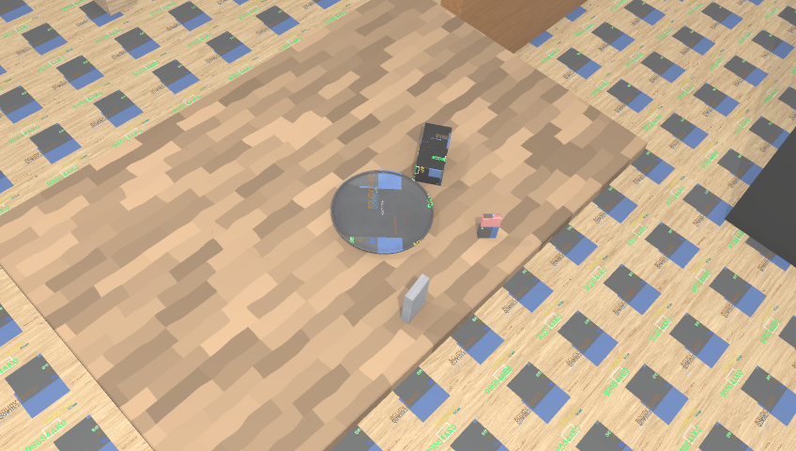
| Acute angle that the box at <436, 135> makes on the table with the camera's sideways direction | 79° |
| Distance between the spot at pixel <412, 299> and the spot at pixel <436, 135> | 32 cm |
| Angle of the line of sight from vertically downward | 35° |
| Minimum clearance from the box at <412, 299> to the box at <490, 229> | 14 cm |
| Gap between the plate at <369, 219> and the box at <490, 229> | 7 cm |
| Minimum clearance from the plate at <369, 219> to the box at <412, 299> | 8 cm |
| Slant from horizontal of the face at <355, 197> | 0° |
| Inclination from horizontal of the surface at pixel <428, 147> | 0° |
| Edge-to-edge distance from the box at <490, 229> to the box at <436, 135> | 10 cm |
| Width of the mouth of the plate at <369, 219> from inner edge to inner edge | 15 cm |
